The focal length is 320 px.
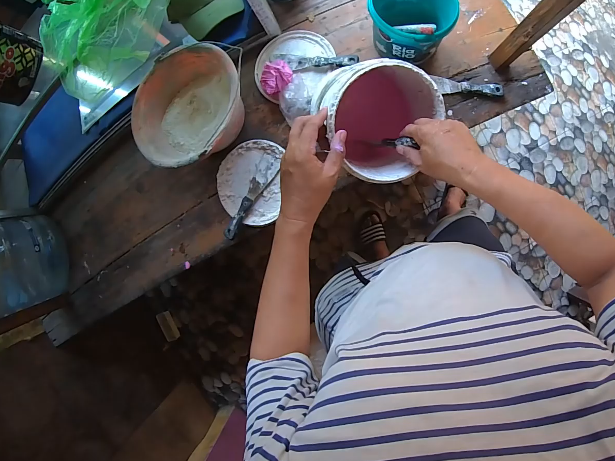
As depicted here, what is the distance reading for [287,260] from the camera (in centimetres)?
41.6

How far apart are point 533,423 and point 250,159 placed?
655 millimetres

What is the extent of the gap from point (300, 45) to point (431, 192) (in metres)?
0.91

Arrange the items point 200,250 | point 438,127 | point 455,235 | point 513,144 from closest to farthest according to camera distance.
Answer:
point 438,127
point 200,250
point 455,235
point 513,144

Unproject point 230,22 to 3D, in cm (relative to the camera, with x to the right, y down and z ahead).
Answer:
(-19.9, -46.3, 60.0)

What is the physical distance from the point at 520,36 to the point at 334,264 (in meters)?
1.12

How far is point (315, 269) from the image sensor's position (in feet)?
4.71

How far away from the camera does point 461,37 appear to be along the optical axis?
56.3cm

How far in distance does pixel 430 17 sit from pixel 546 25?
25.8 centimetres

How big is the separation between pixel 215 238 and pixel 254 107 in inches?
11.97

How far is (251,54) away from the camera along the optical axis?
626 mm

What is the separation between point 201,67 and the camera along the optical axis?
0.58 meters

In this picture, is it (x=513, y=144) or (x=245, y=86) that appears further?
(x=513, y=144)

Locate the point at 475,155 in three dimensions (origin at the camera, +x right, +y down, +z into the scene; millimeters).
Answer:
(207, -94, 350)

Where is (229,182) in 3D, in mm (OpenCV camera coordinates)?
(-174, -103, 685)

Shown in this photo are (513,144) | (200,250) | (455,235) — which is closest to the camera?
(200,250)

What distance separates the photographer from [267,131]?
661 mm

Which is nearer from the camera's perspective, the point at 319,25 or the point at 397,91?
the point at 397,91

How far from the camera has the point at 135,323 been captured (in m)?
1.52

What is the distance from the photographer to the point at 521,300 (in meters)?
0.27

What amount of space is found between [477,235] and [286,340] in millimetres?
641

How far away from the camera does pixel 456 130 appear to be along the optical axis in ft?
1.23

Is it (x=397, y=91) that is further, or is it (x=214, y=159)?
(x=214, y=159)
